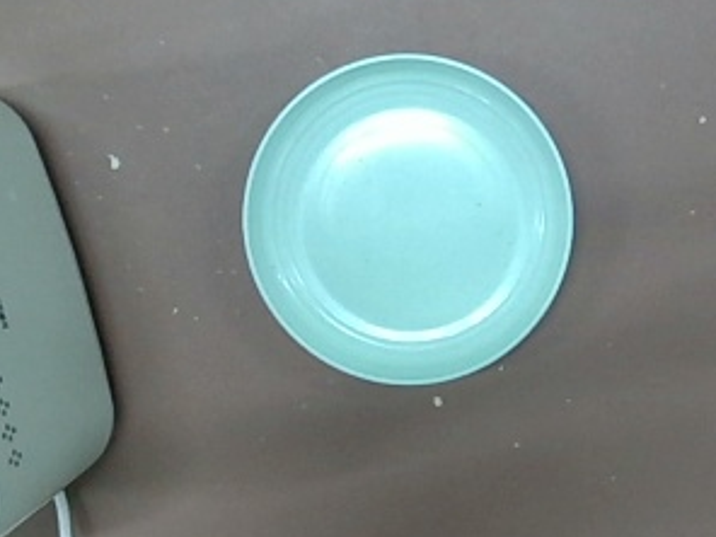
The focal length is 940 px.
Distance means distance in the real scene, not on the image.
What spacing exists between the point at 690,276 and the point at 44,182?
1.319 ft

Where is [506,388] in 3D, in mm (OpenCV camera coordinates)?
(96, 77, 593)

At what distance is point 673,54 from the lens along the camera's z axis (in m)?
0.56

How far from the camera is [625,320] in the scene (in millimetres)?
579

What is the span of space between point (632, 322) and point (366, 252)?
173 mm

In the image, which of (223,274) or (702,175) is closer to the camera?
(702,175)

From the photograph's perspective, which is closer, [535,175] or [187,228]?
[535,175]

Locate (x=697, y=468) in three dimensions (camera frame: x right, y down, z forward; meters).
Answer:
(0.219, 0.128, 0.585)

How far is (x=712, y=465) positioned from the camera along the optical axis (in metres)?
0.58

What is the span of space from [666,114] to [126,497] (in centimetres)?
42.6

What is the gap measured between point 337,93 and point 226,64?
0.08m

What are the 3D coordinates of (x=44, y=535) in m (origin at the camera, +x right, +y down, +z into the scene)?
(-0.208, 0.179, 0.638)

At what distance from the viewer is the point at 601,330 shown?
0.58 metres

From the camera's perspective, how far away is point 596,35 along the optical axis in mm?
560

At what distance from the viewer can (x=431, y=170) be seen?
22.67 inches

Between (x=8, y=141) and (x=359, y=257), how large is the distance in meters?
0.21

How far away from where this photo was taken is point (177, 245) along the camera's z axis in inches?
23.87

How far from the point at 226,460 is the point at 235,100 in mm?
232

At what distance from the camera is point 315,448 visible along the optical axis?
61.3 cm

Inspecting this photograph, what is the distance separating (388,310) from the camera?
0.59 meters
